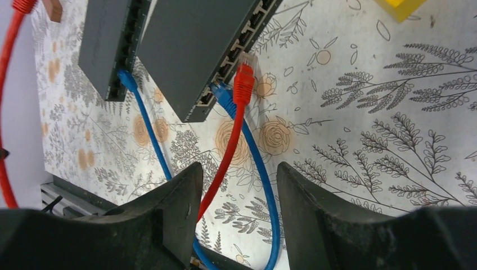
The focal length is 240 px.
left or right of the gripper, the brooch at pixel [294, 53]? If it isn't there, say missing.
missing
Estimate the distance between the fingertips and the can at pixel [237, 193]. If it isn't there, say missing.
missing
